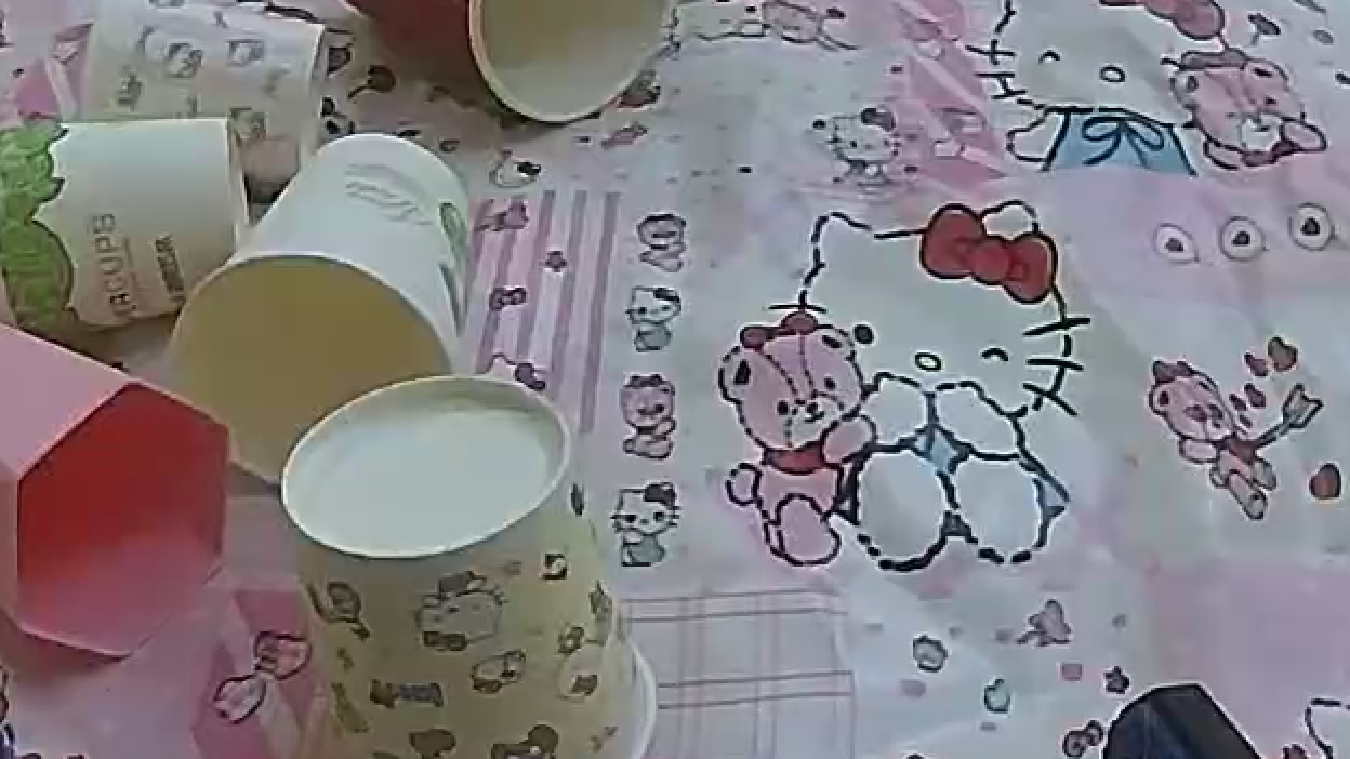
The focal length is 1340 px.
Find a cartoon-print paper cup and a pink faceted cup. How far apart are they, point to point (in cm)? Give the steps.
Cartoon-print paper cup: at (468, 617), depth ~ 22.2 cm
Pink faceted cup: at (46, 476), depth ~ 26.9 cm
Gap across the image ~ 9.5 cm
Depth gap = 26.9 - 22.2 = 4.7 cm
Distance = sqrt(gap across the image**2 + depth gap**2) = sqrt(9.5**2 + 4.7**2) = 10.6 cm
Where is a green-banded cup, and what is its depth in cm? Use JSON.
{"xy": [89, 217], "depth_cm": 34.9}
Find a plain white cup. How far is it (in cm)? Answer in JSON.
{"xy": [327, 293], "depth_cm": 29.6}
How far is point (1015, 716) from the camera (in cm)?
26.0
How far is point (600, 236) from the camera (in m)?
0.402
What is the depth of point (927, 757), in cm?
25.4
